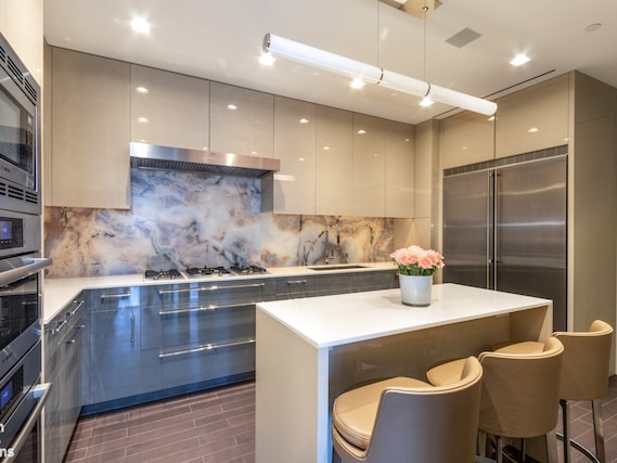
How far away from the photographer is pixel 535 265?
294 cm

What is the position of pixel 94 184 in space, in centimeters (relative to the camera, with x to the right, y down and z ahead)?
(-169, -37, 259)

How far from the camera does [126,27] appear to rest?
2.20 m

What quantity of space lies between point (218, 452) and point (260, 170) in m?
2.29

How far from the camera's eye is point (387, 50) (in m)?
2.42

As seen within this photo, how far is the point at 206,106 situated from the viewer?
2934mm

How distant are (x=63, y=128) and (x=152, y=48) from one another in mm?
903

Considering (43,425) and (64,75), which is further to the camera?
(64,75)

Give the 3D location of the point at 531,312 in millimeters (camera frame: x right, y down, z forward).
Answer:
(1404, 511, 2022)

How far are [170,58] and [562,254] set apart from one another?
3622 mm

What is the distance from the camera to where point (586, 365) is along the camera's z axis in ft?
5.11

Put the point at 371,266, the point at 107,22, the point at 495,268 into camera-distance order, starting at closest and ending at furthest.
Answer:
the point at 107,22 < the point at 495,268 < the point at 371,266

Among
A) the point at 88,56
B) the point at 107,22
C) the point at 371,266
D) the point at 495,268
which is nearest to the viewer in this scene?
the point at 107,22

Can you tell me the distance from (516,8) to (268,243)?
2.81 meters

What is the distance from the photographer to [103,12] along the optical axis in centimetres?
205

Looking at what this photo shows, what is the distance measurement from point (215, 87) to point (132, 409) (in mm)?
2770

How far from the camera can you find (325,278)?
3.31 m

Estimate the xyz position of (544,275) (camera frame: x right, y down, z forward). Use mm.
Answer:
(2114, 397, 2874)

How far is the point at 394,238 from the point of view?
4.52 meters

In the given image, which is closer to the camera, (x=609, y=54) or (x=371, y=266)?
(x=609, y=54)

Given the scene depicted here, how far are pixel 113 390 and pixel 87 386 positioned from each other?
0.18m

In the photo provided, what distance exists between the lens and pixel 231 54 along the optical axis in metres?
2.53

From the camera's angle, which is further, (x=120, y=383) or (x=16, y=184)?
(x=120, y=383)
